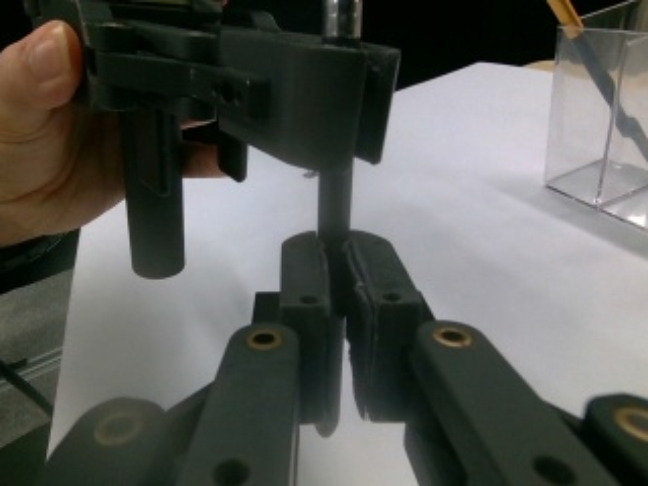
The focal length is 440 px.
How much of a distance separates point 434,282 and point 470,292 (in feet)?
0.06

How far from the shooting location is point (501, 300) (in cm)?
22.2

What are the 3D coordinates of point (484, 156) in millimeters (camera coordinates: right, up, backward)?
(124, 66, -348)

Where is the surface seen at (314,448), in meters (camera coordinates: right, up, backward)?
(-0.004, -0.082, -0.175)

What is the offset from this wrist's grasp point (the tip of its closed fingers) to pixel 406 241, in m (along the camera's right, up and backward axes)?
(0.049, 0.007, -0.164)

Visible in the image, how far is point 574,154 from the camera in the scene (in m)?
0.27

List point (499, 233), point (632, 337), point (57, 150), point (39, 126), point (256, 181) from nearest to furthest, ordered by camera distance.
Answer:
point (39, 126) < point (57, 150) < point (632, 337) < point (499, 233) < point (256, 181)

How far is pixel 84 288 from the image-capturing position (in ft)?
0.99

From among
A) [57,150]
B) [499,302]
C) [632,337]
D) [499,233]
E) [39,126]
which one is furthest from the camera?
[499,233]

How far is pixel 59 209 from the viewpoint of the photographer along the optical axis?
195 mm

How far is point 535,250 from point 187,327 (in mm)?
199

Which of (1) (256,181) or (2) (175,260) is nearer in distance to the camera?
(2) (175,260)

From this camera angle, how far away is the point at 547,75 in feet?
1.54

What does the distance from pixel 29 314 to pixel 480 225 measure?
1716 mm

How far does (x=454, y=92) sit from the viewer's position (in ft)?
1.57

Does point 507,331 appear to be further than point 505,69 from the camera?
No

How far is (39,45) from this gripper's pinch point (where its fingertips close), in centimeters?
9.9

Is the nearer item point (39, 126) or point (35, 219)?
point (39, 126)

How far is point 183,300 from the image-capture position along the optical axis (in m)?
0.27

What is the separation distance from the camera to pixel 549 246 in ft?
0.82

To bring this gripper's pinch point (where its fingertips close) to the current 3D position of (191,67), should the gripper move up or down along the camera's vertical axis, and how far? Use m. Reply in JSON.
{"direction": "up", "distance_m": 0.047}

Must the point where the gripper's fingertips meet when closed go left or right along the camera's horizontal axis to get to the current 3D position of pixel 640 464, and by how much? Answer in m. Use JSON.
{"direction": "right", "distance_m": 0.033}

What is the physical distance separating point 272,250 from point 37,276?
1.59 meters

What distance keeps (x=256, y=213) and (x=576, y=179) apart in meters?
0.21

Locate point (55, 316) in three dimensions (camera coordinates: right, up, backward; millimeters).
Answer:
(-939, -259, -1475)

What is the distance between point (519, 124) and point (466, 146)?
0.06 metres

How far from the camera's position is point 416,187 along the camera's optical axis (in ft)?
1.08
